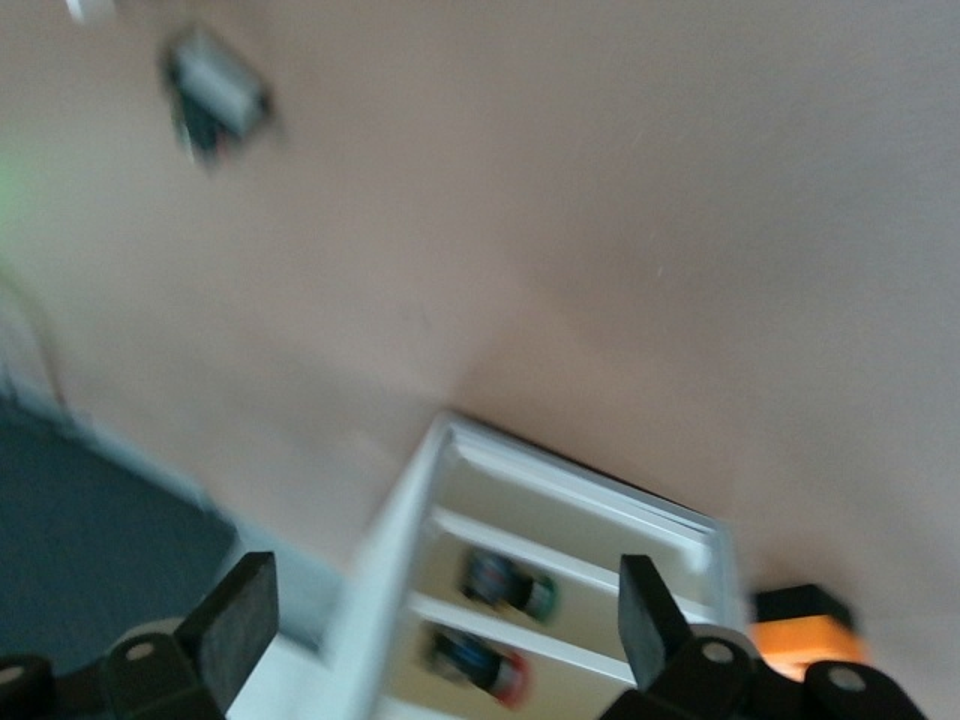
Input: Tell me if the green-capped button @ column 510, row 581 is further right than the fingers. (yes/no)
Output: yes
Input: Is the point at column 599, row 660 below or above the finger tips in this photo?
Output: below
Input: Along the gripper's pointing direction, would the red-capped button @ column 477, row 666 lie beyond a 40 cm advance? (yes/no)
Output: no
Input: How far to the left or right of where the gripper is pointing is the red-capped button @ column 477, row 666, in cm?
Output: right 0.5
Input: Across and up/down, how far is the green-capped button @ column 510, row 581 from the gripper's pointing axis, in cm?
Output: right 3.1, down 14.1
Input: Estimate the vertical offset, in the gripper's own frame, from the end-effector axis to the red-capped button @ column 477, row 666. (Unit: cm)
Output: down 17.8
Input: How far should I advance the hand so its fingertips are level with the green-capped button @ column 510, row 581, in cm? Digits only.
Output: 30.0
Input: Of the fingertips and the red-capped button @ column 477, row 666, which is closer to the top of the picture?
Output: the fingertips
